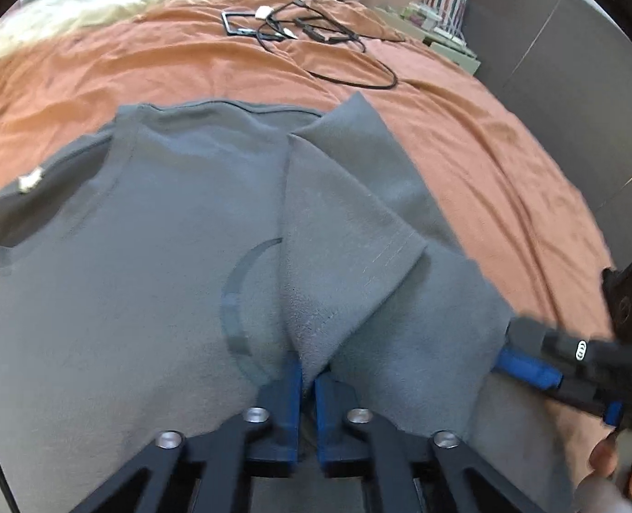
Looking through the camera, the spot at pixel (x=265, y=84) is about 0.238 m away.
The estimated distance from the spot at pixel (x=297, y=220) to the spot at pixel (x=421, y=366) is 0.099 m.
The spot at pixel (x=478, y=130) and the spot at pixel (x=323, y=349) sit about 0.341 m from each other.
